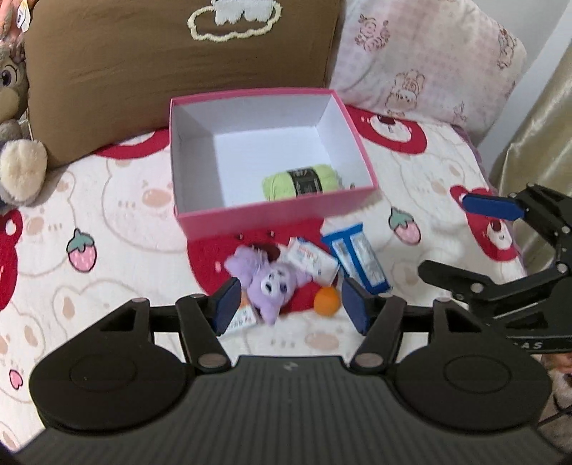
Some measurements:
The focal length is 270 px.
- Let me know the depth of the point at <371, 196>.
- About 498 mm.
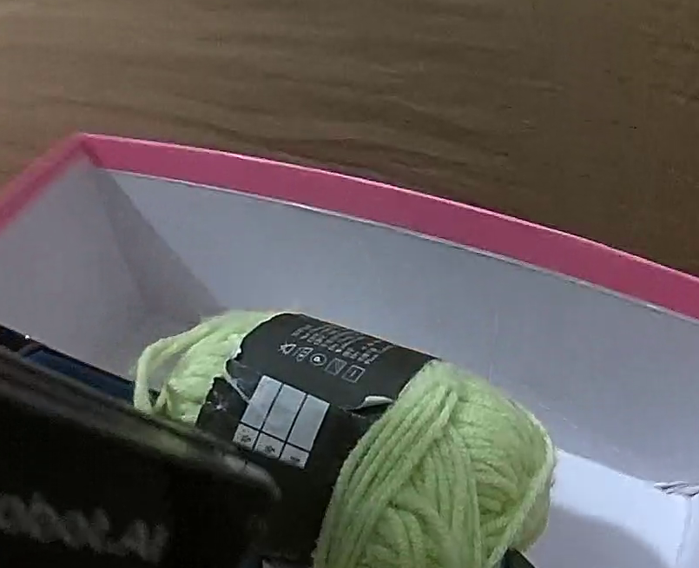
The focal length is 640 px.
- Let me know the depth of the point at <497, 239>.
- About 196 mm.
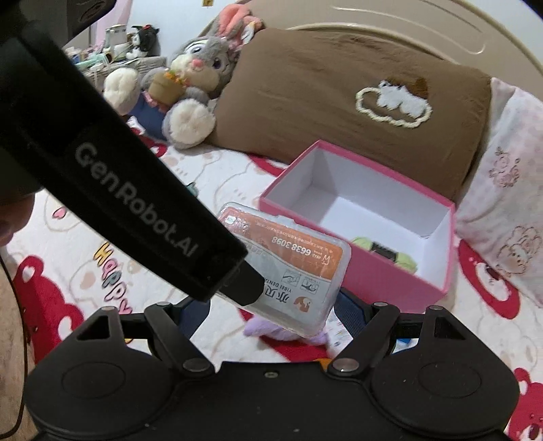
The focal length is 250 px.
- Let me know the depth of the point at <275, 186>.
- About 369 mm.
